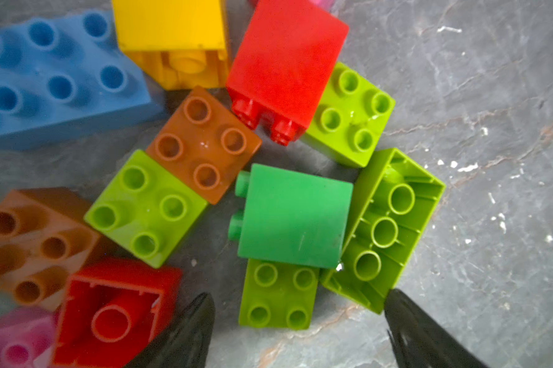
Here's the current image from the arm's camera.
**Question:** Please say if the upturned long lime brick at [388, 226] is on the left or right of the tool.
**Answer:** I'd say right.

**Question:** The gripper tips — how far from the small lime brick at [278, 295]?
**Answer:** Estimated at 1.5cm.

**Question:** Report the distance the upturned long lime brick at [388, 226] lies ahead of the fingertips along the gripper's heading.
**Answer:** Something like 1.5cm.

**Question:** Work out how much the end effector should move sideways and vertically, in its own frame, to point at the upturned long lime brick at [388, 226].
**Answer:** Move the gripper 4.1cm right and 3.1cm up.

